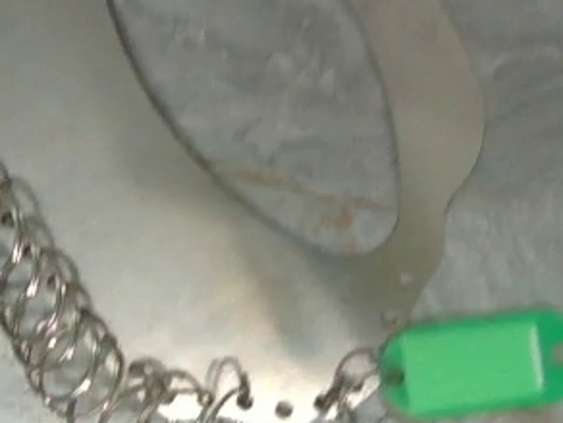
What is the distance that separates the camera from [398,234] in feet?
0.586

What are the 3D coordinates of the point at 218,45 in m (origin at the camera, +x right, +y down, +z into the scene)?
(-0.015, -0.039, 0.177)

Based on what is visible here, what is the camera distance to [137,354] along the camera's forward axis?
18.8 cm

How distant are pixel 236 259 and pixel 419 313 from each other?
0.046 meters

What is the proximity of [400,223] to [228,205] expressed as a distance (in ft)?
0.135

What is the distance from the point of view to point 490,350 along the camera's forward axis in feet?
0.581

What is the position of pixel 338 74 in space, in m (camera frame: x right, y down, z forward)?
(0.013, -0.032, 0.176)

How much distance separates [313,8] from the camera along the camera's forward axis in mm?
174

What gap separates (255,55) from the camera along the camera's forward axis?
177 millimetres

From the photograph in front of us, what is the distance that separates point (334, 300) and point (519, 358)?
0.148ft

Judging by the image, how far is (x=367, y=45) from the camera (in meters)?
0.174

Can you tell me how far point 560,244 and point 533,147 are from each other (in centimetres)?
2.3

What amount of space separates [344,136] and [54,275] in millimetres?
79

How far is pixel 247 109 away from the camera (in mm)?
179

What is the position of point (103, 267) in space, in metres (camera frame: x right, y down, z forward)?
(-0.044, 0.014, 0.187)

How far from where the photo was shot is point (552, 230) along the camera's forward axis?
0.175 meters

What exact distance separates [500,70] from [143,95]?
3.31 inches

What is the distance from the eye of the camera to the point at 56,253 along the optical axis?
18.7 centimetres
